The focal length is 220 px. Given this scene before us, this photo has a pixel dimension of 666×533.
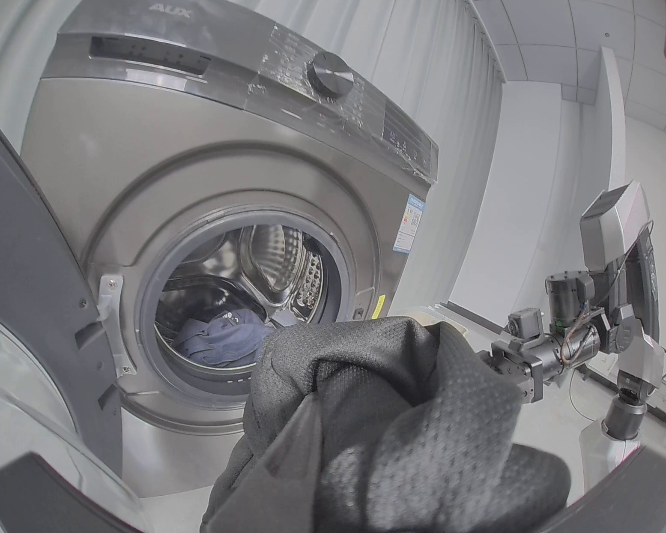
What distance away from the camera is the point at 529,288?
1.809 meters

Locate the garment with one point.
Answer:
[410, 436]

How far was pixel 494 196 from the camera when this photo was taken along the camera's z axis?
2001 millimetres

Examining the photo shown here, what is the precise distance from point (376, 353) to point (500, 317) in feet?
8.546

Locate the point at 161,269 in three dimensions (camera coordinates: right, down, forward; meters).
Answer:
(-0.178, 0.002, 0.196)

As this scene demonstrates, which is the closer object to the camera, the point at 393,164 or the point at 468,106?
the point at 393,164

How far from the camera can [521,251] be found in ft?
6.023

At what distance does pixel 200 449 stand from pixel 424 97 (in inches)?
67.90

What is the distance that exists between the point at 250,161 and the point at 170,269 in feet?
0.470

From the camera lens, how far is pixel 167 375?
23.1 cm

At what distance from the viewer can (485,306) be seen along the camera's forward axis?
207.8 centimetres

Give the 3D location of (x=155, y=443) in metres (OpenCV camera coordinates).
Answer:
(-0.289, 0.284, 0.233)

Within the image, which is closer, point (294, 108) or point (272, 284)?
point (294, 108)

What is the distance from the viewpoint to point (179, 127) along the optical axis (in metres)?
0.160

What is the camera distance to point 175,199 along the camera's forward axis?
0.188 metres

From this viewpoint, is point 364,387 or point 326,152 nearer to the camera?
point 364,387

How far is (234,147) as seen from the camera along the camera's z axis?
201mm

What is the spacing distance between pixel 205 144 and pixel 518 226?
8.632 ft
